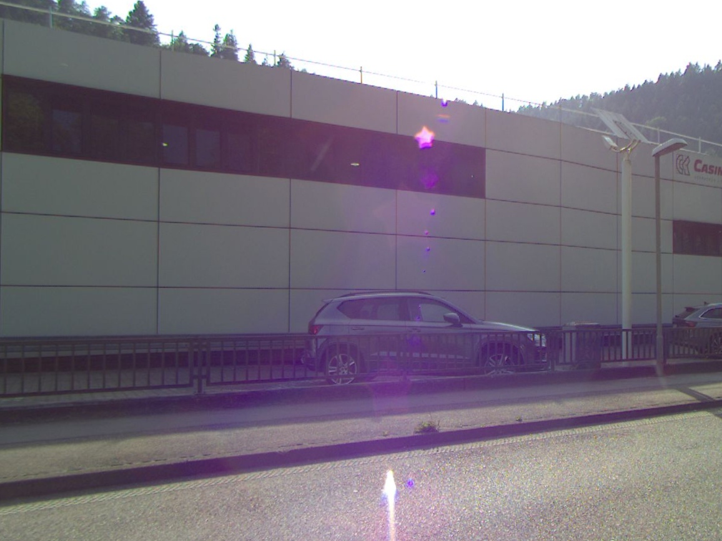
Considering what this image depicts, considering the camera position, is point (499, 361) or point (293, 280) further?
point (293, 280)

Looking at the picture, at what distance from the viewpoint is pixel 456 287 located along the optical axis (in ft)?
58.0

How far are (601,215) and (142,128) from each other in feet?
47.9

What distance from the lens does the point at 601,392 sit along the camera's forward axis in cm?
764

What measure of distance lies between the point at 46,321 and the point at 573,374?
35.6 feet

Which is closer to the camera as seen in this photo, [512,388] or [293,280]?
[512,388]

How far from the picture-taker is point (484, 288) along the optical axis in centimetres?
1809

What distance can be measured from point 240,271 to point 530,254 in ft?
29.5

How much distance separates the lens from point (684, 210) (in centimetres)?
2267

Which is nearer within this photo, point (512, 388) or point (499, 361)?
point (512, 388)

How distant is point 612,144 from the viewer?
38.8 feet

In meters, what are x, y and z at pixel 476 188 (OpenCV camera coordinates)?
(3.48, -2.36, 18.20)

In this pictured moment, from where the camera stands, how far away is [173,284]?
14.7 metres

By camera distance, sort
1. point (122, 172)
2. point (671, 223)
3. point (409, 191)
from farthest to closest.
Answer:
point (671, 223) → point (409, 191) → point (122, 172)

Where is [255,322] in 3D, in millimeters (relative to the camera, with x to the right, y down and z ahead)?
(-2530, 1214, 15299)

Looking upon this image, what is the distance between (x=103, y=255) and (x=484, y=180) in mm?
10426

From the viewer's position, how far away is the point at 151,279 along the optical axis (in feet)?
47.9

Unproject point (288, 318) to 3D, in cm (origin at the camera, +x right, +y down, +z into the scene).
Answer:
(-178, 116, 1558)

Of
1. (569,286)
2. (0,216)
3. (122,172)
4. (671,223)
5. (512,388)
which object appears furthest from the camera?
(671,223)

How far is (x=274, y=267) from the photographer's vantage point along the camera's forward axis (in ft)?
50.8

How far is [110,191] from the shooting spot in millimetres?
14290

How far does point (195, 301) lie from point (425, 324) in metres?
6.87

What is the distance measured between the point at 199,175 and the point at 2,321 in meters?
5.01
